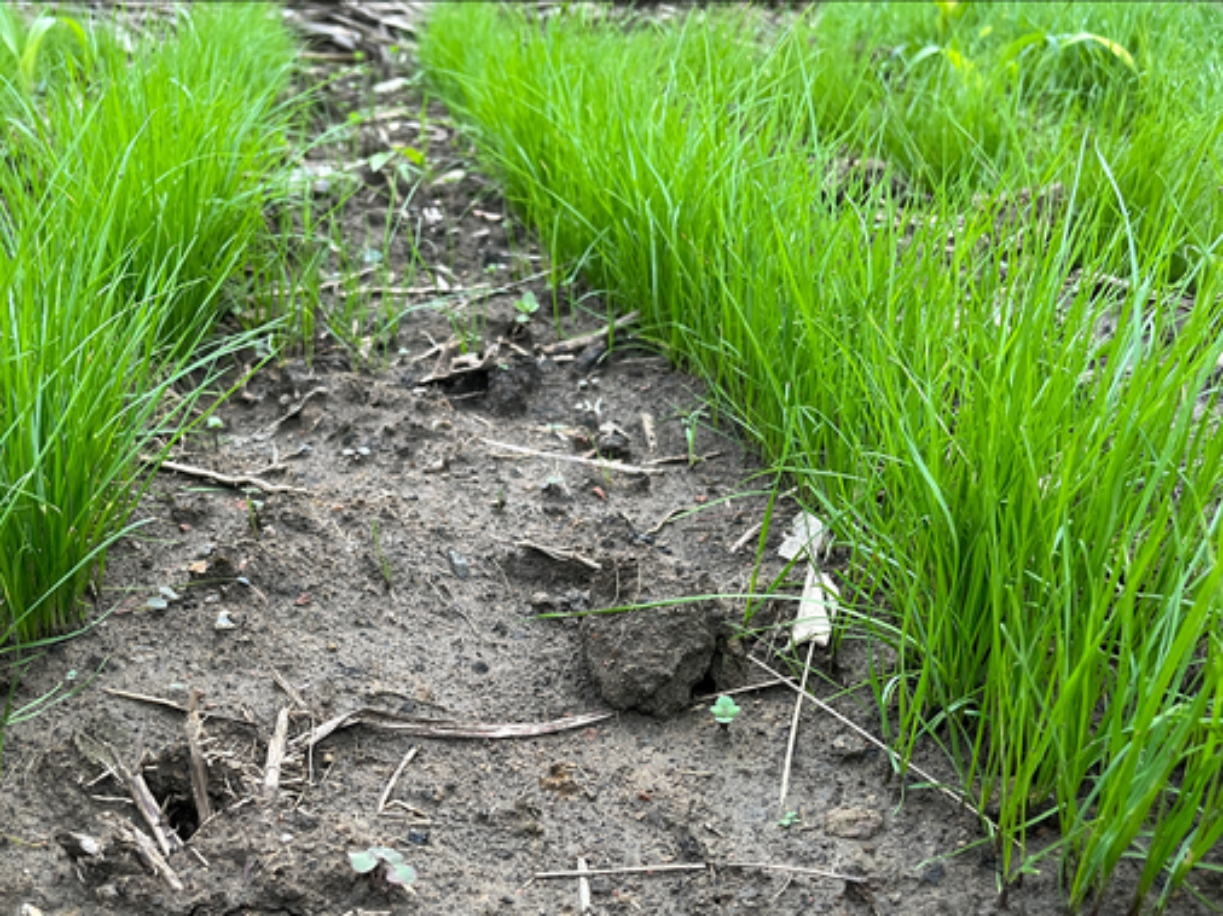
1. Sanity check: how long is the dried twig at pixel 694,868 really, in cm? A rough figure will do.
I'd put the dried twig at pixel 694,868 at 9 centimetres.
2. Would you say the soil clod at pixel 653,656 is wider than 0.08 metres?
no
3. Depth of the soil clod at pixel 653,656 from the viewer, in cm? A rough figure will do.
The depth is 56 centimetres.
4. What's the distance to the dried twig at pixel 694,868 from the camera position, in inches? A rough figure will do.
Looks like 20 inches.
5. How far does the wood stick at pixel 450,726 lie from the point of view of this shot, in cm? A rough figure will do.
Its depth is about 56 centimetres.
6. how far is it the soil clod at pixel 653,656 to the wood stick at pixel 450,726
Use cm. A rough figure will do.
7 centimetres
